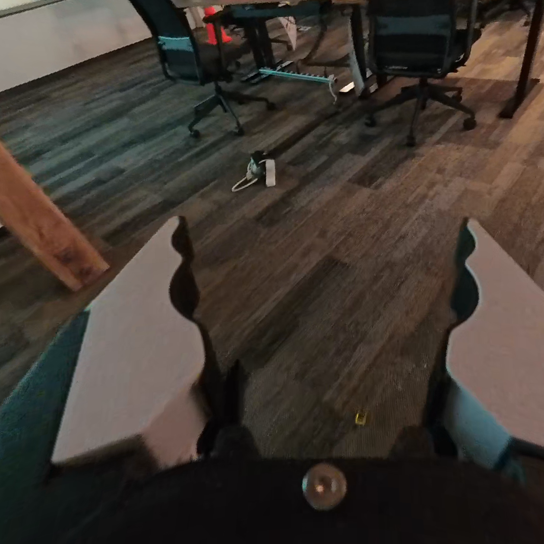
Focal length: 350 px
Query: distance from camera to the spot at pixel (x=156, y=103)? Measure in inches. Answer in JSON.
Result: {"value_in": 138.4}
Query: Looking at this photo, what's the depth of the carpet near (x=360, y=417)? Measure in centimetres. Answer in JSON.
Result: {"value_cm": 102.5}
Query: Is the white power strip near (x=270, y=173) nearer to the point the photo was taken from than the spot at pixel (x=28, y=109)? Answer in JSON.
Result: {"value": true}
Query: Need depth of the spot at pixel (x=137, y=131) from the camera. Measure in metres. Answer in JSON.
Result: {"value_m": 3.089}
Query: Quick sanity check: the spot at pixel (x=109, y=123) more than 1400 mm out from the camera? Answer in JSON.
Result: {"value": true}
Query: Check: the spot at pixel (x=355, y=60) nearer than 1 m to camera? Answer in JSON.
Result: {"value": false}
